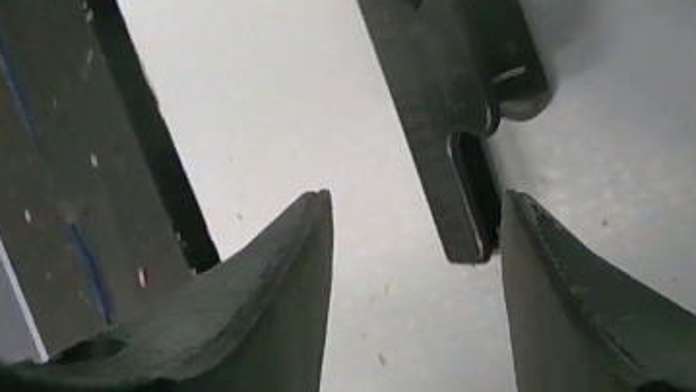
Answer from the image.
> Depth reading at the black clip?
179 millimeters.
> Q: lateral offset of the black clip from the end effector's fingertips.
Right 10 millimeters.
